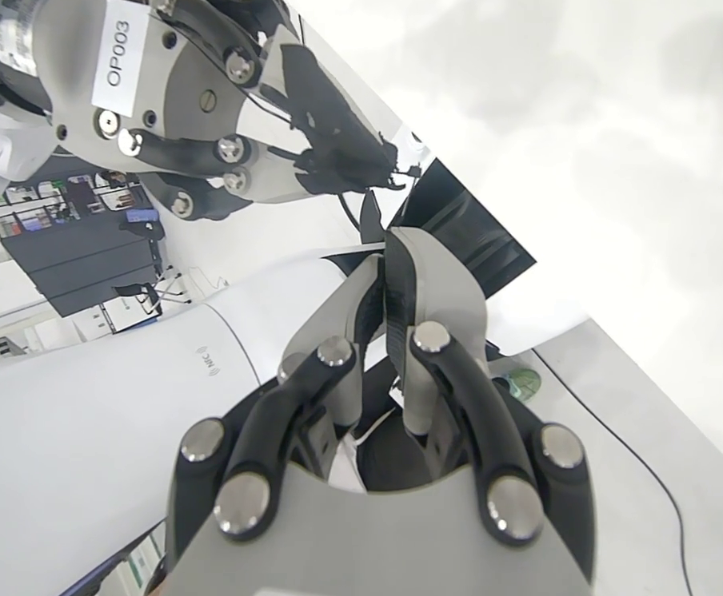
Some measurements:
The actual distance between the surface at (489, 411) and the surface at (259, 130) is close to 221.3 cm.
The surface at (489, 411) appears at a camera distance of 7.4 cm.
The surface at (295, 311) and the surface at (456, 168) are 29.5 cm apart.
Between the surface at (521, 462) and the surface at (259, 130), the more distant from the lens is the surface at (259, 130).
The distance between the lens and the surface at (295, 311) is 52.0 cm.
